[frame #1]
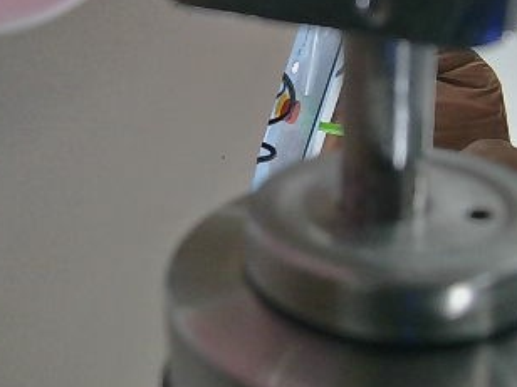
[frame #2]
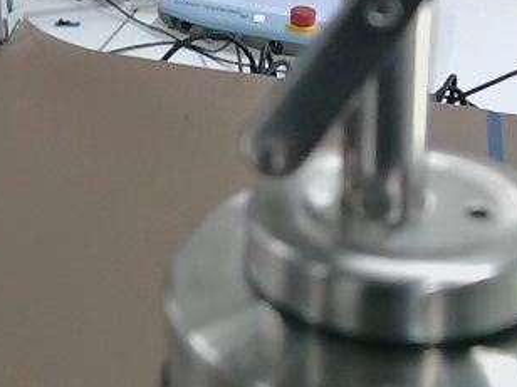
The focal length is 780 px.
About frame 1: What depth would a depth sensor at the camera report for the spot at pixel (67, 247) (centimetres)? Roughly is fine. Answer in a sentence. The depth of the spot at pixel (67, 247) is 39 cm.
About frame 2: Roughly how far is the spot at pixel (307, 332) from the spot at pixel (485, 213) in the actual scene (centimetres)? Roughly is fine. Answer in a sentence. The distance of the spot at pixel (307, 332) from the spot at pixel (485, 213) is about 4 cm.
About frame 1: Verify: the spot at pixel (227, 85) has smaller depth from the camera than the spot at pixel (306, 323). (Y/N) N
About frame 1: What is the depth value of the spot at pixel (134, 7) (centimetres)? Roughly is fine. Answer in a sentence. The spot at pixel (134, 7) has a depth from the camera of 35 cm.
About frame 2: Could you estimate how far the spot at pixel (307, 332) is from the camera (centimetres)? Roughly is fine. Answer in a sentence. Judging by eye, the spot at pixel (307, 332) is 15 cm from the camera.
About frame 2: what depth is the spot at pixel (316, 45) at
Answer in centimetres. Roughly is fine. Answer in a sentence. Along the camera's viewing axis, the spot at pixel (316, 45) is 14 cm out.
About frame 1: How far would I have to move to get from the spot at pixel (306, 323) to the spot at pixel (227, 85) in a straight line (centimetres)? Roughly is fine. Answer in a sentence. As the crow flies, the spot at pixel (306, 323) to the spot at pixel (227, 85) is 39 cm.
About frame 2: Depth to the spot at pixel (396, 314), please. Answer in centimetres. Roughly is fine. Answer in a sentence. From where the picture was taken, the spot at pixel (396, 314) is about 14 cm away.
